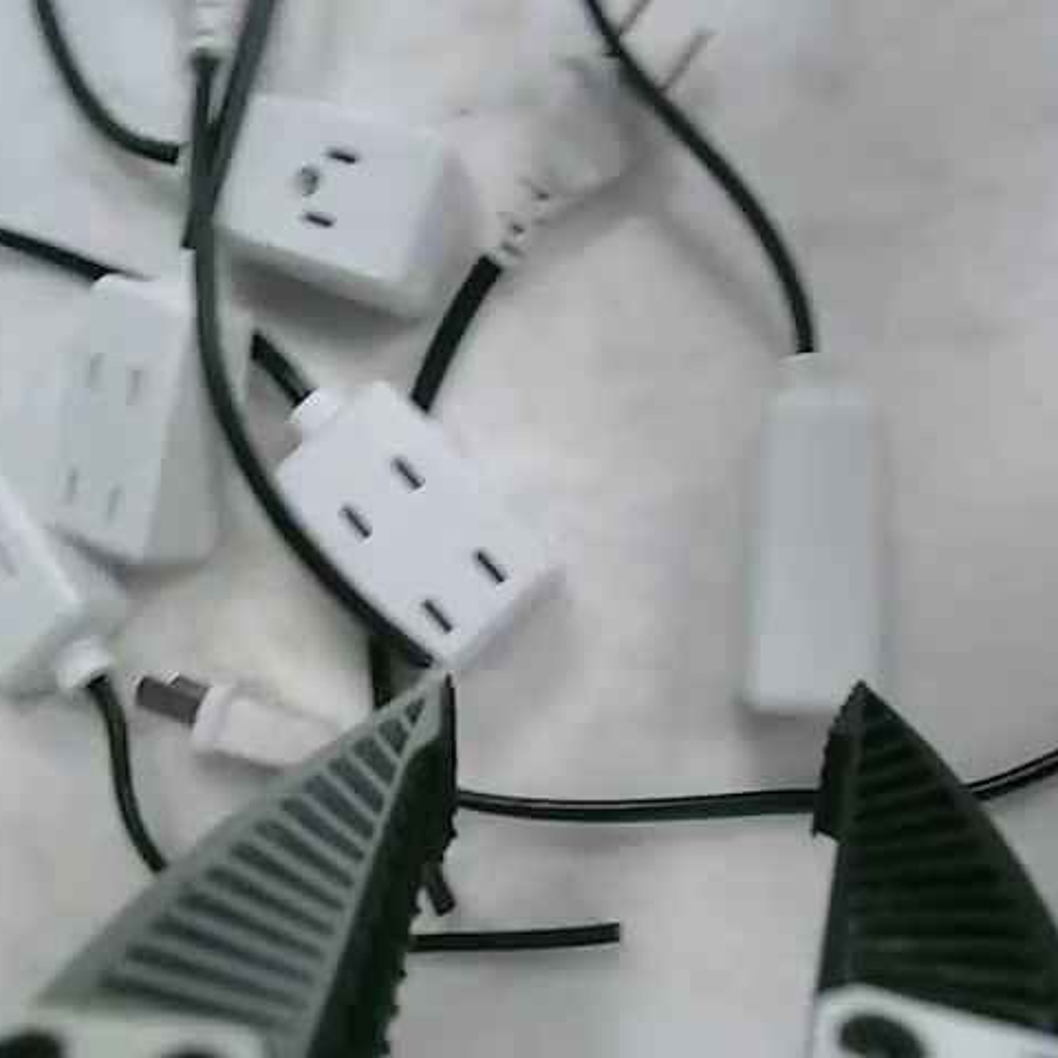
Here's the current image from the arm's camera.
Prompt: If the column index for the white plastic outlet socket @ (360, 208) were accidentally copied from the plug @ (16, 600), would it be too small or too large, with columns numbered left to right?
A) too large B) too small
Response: B

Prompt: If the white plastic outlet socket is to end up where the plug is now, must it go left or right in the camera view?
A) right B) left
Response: B

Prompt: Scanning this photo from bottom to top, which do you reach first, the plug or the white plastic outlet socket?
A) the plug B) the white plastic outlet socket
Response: A

